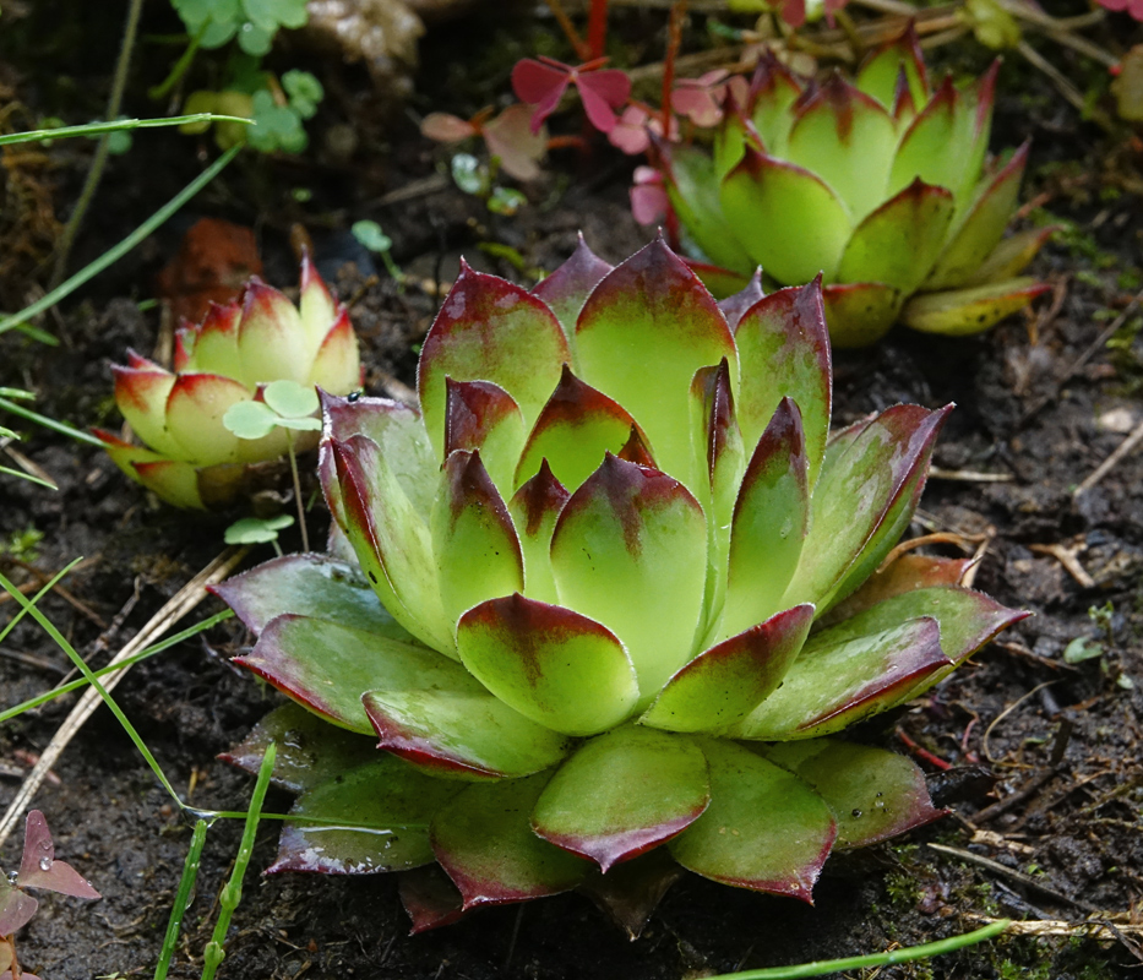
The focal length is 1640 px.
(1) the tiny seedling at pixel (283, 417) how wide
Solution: 0.010 metres
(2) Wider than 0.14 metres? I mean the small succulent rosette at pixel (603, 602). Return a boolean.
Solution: False
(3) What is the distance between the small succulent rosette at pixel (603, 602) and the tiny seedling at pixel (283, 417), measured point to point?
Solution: 0.053 metres
